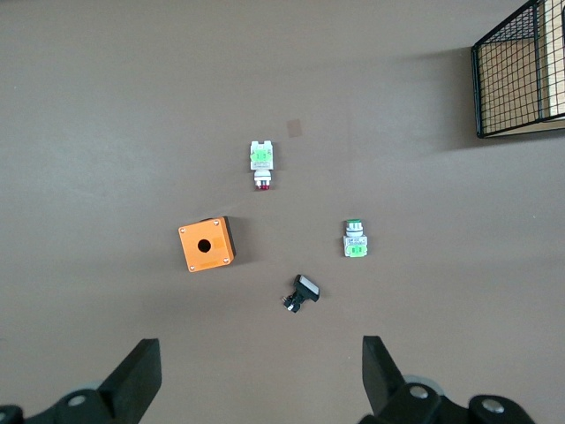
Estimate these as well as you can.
Q: To get to the white green connector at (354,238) in this view, which way must the orange box at (208,247) slide, left or right?
A: Right.
Q: Looking at the gripper camera image, is the white green connector wider than 60 mm?
A: No.
Q: With the gripper camera view in mind, would the orange box at (208,247) be wider than 100 mm?
A: No.
